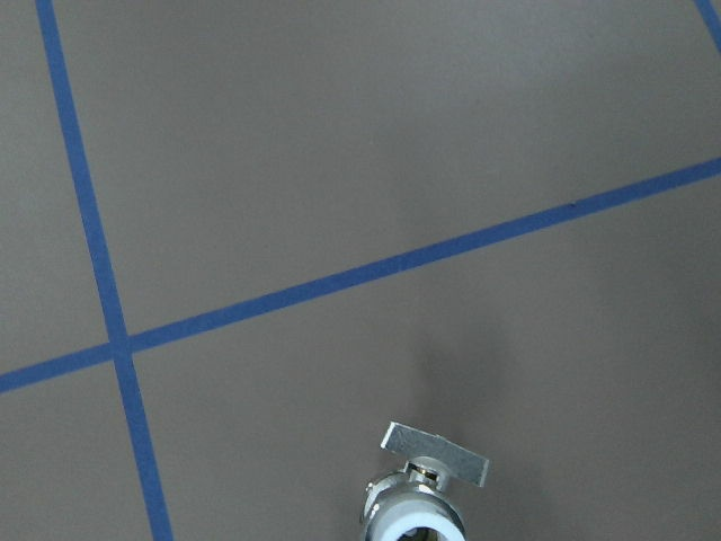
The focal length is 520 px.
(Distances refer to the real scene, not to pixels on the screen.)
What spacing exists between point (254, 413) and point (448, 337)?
0.12 metres

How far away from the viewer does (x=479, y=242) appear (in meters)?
0.30

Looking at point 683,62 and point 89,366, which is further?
point 683,62

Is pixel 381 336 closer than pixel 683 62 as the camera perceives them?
Yes

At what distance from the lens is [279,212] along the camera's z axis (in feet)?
1.00

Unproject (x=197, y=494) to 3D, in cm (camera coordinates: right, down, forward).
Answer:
(-8.6, 11.7, 27.7)

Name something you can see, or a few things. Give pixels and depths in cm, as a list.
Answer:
- valve [423,500]: 19.9 cm

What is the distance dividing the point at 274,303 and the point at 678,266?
23.5 cm

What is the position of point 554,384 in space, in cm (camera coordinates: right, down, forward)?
(10.8, 6.2, 29.1)

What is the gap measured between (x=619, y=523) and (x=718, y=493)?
0.191 ft

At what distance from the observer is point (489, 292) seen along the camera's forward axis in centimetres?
29.9

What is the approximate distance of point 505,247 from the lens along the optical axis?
30.3cm

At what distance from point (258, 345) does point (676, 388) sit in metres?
0.23

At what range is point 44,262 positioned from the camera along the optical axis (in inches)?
11.65

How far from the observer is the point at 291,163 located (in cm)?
30.9

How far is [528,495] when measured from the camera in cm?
28.0

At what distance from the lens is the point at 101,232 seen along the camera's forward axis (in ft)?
0.98
